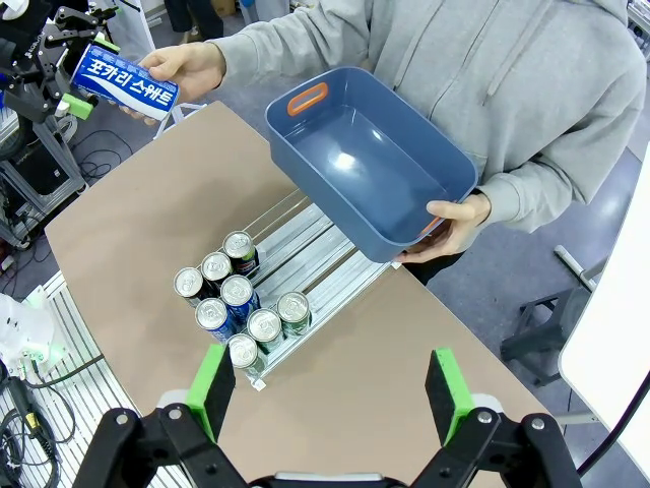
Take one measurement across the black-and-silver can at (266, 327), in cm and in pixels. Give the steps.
Actual size ≈ 4.8 cm
Endpoints: (254, 338), (278, 318)
Size in the image = √((278 − 254)² + (338 − 318)²) = 31 px
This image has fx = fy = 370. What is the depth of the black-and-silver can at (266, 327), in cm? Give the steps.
Distance from the camera = focal length × actual size / size in the image = 370 × 4.8 / 31 = 57.3 cm
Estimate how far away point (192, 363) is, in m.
0.649
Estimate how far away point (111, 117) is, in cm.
203.4
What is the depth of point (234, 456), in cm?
58.2
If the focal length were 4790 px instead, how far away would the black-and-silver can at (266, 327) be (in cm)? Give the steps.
Distance from the camera = focal length × actual size / size in the image = 4790 × 4.8 / 31 = 741.7 cm
